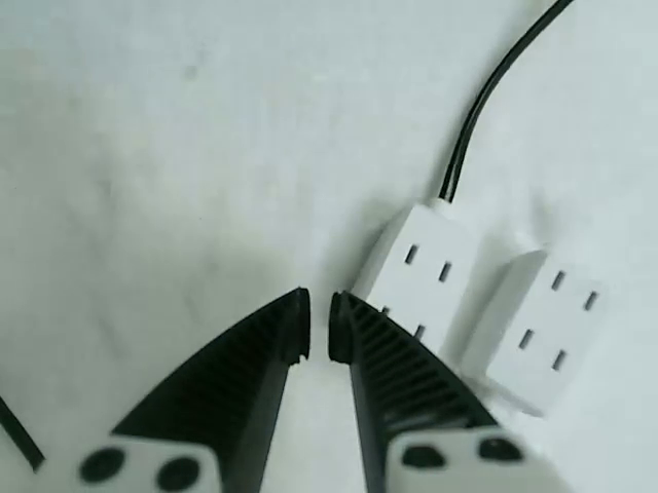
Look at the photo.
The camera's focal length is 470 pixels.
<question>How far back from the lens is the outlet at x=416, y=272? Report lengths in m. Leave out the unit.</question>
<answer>0.146</answer>
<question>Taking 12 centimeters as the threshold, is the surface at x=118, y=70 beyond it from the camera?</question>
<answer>yes</answer>
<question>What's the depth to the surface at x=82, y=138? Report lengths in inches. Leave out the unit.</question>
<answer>6.5</answer>
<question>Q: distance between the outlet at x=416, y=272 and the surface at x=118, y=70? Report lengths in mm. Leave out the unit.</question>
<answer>128</answer>
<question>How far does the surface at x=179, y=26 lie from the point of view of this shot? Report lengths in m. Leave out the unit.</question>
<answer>0.174</answer>
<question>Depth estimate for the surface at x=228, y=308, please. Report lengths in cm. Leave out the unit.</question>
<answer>15.8</answer>
